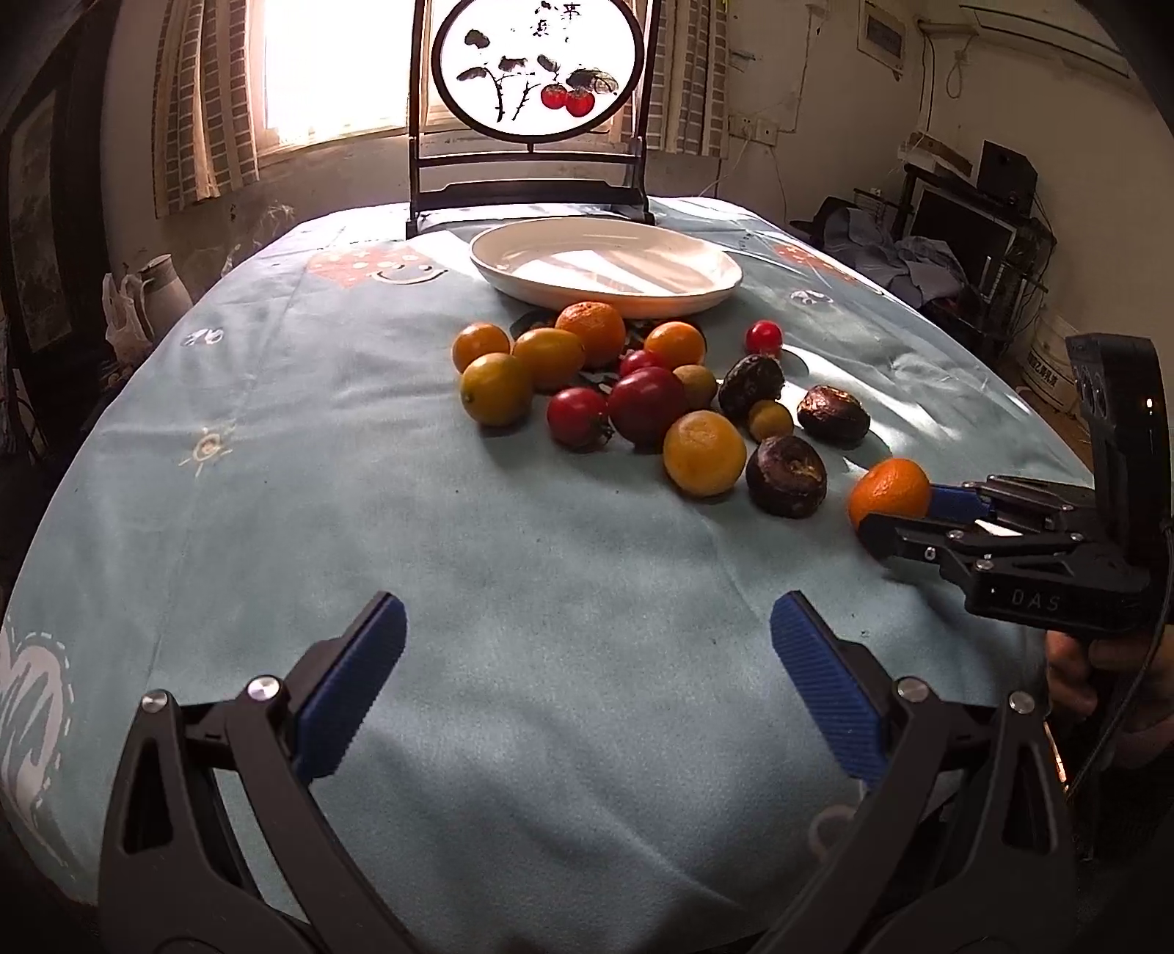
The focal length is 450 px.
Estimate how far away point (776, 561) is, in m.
0.18
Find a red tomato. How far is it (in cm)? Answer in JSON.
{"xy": [577, 412], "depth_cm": 21.5}
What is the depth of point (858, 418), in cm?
23.7
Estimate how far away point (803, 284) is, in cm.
44.4
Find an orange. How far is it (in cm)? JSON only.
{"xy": [894, 488], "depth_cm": 17.3}
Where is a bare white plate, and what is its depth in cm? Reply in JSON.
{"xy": [552, 263], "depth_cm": 42.4}
